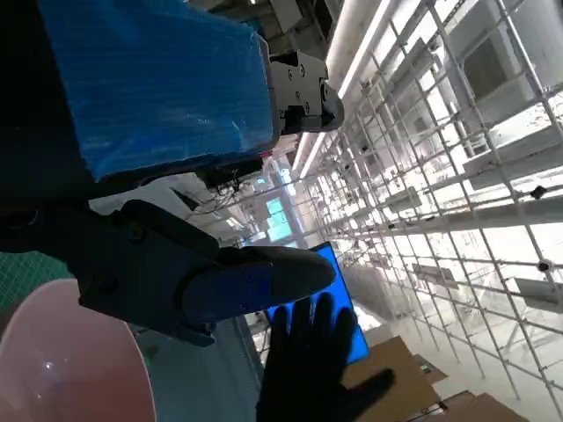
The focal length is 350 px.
[request] I'd like to know the distance between the surface at x=416, y=194 and the surface at x=530, y=178. I need it in feet. Just the number.
[reply] 5.5
[request] delta depth the surface at x=460, y=236 vs the surface at x=547, y=313? I need it in feet. Just the number.
[reply] 2.6
[request] How far is the surface at x=456, y=23 from where the picture was taken? I need it in feet. Just the number.
[reply] 9.3
[request] Could you tell me how far apart the surface at x=490, y=49 and the surface at x=547, y=313 really are? I need it in feet. Just the number.
[reply] 7.9
